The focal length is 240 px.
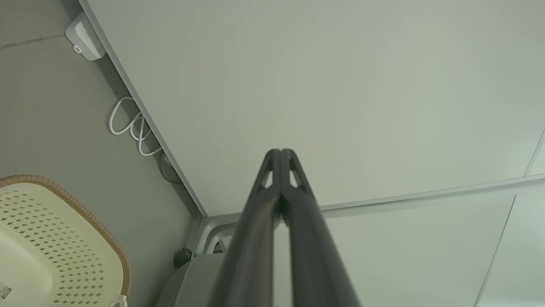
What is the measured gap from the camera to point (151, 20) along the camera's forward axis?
55.4 cm

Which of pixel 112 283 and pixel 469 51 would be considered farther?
pixel 469 51

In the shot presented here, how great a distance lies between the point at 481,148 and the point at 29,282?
45.37 inches

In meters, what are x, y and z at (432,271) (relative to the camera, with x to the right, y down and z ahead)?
(0.762, 0.569, 1.121)

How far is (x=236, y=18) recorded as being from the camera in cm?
54.2

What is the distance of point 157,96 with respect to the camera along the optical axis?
67.0 centimetres

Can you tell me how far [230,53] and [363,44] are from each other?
1.078 ft

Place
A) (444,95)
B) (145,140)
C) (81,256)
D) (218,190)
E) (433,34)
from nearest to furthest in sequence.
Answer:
(81,256) < (433,34) < (444,95) < (145,140) < (218,190)

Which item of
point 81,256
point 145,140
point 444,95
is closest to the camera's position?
point 81,256

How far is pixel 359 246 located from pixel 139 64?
1045 millimetres

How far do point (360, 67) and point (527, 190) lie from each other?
2.547ft

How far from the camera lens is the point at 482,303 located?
49.32 inches

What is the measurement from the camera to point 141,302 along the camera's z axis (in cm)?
68.8

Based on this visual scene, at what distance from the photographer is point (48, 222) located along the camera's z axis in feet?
1.329

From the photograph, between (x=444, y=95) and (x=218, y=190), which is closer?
(x=444, y=95)

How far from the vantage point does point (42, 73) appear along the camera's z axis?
1.654ft

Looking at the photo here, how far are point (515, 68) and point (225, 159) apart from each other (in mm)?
859

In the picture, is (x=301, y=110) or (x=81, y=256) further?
(x=301, y=110)

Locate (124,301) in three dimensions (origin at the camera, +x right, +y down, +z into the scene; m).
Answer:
(-0.260, 0.262, 0.441)

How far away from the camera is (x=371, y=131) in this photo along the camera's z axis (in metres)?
0.703

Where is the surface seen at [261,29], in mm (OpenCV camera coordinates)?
(-27, -294, 552)

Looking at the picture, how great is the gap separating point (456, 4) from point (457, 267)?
115.0 cm

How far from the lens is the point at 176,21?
0.553 m
